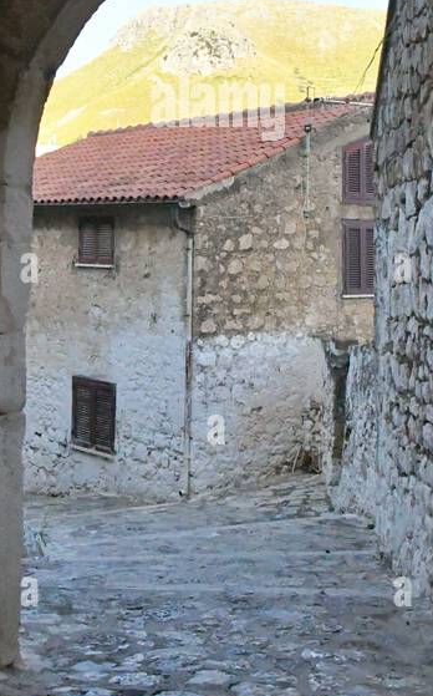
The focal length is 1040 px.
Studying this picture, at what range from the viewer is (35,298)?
1523 centimetres

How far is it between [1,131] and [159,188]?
10.1 metres

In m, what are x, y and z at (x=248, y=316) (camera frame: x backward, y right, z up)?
(-13.81, 0.42, 0.43)

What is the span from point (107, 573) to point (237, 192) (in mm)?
8445

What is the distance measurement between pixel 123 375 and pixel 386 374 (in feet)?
27.8

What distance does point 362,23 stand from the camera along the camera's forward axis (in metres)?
65.6

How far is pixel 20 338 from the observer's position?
367cm

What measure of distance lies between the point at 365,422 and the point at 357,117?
23.2 ft

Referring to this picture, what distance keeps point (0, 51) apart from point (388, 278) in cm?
329

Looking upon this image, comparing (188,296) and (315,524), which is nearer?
(315,524)

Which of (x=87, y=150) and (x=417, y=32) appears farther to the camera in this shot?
(x=87, y=150)

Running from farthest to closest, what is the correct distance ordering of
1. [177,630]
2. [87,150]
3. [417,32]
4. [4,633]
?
[87,150], [417,32], [177,630], [4,633]

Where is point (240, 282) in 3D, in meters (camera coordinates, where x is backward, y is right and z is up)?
(-13.80, 0.32, 0.89)

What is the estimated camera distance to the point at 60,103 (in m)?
62.0

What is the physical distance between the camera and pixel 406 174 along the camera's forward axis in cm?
552

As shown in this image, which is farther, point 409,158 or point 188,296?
point 188,296

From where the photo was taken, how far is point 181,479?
13.7 m

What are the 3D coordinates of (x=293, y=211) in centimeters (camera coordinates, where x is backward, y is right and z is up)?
(-1425, 105, 189)

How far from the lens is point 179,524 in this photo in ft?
31.6

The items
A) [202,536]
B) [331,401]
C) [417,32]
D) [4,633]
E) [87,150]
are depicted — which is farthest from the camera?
[87,150]

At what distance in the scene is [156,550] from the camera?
23.9 ft

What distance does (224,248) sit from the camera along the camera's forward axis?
13714mm

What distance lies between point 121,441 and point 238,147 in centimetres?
433
